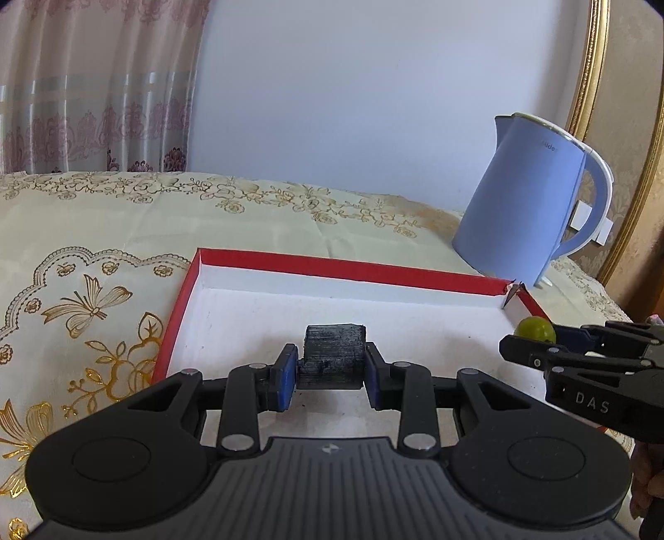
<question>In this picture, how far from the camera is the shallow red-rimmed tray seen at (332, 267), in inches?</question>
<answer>10.0 inches.</answer>
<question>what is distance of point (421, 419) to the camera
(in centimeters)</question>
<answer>6.9 centimeters.</answer>
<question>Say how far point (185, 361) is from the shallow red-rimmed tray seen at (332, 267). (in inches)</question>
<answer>5.3 inches.</answer>
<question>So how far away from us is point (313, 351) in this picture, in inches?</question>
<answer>5.5 inches.</answer>
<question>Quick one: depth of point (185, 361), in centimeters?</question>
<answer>17.5 centimeters.</answer>
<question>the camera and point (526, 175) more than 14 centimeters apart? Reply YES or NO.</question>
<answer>YES.</answer>
